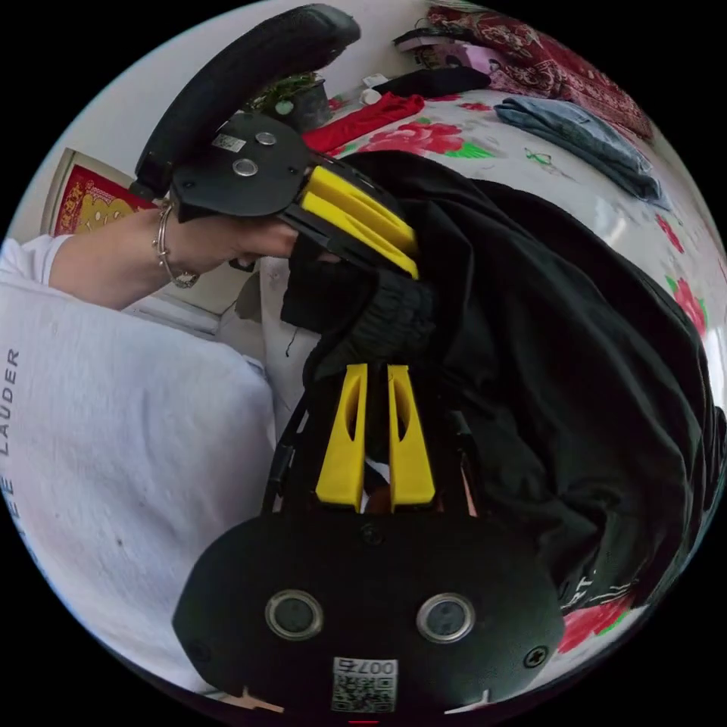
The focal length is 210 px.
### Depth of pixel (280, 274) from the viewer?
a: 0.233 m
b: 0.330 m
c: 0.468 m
a

